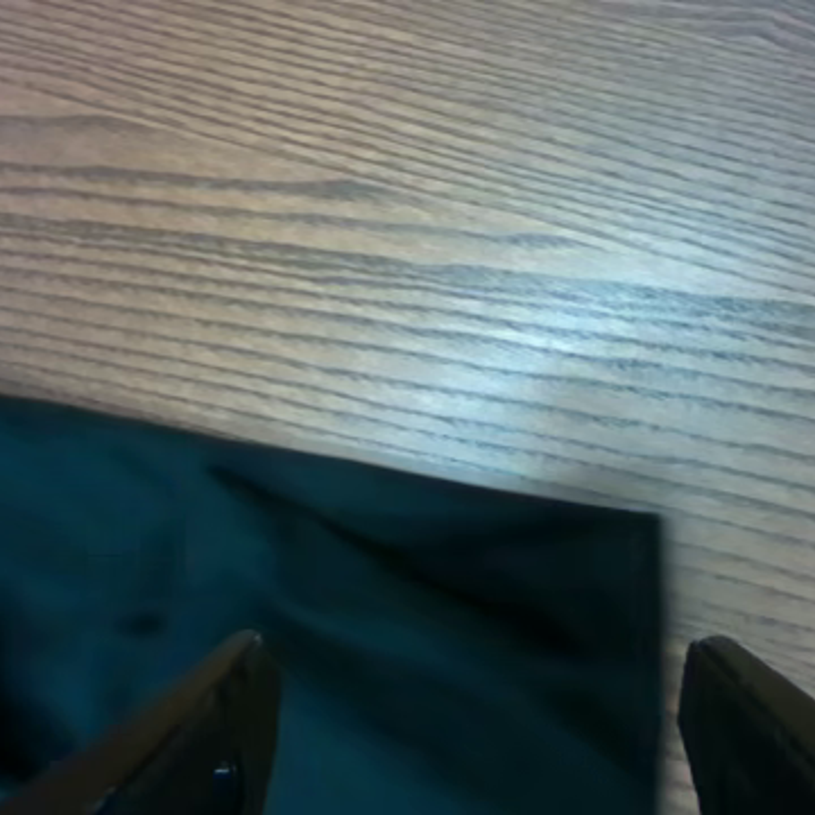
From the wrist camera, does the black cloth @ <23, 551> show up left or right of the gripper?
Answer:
Left
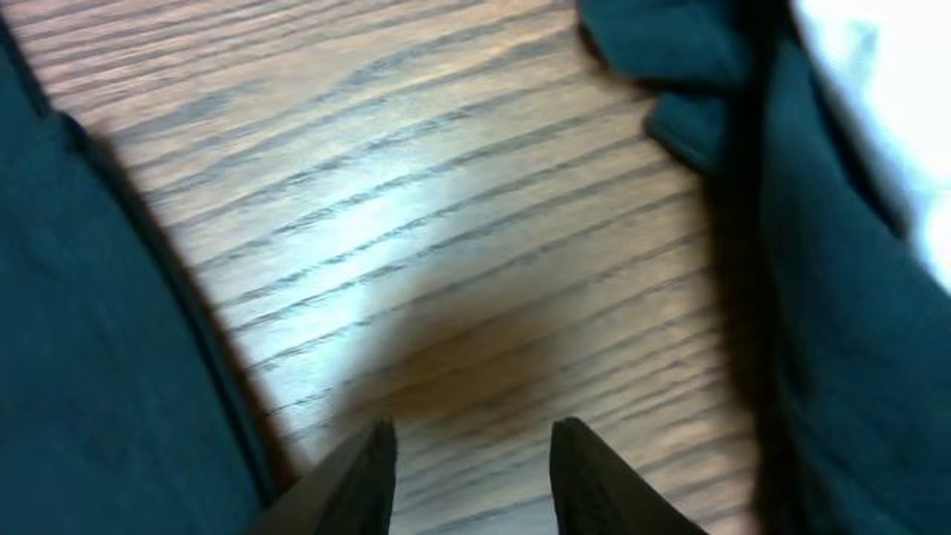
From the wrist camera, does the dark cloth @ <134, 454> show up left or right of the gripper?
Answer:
Left
